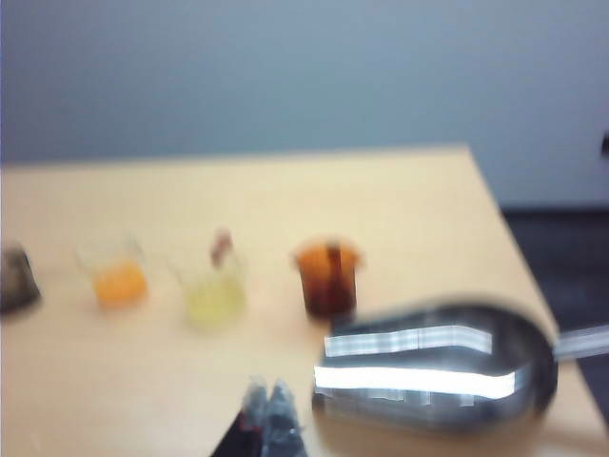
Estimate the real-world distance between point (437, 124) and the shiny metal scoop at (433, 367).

About 147.2cm

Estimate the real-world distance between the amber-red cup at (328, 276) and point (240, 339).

About 10.8cm

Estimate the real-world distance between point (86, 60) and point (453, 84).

About 136.3cm

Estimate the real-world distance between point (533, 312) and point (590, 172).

About 167.3cm

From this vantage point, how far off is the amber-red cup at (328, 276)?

About 41.6cm

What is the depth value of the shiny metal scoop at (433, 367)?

About 35.1cm

